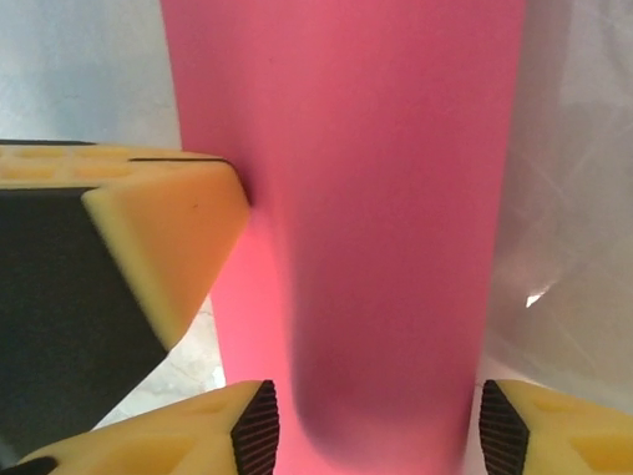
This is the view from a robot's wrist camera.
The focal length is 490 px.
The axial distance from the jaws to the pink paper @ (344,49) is 1.9 centimeters.
